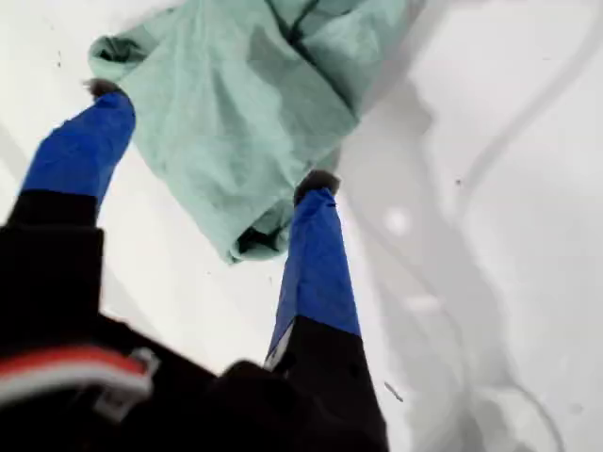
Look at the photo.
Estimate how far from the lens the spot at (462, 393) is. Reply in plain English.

Looking through the camera, the spot at (462, 393) is about 29.4 centimetres away.

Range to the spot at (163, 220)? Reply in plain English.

The depth of the spot at (163, 220) is 38.4 centimetres.

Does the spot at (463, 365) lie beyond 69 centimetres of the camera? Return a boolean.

false

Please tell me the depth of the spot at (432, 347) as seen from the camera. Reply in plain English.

The photo places the spot at (432, 347) at a depth of 29.3 centimetres.

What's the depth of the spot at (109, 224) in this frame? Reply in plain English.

Relative to the camera, the spot at (109, 224) sits at a depth of 42.3 centimetres.

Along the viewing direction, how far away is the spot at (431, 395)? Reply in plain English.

Along the camera's viewing axis, the spot at (431, 395) is 30.7 centimetres out.

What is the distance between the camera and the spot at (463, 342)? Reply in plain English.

The range from the camera to the spot at (463, 342) is 27.9 centimetres.

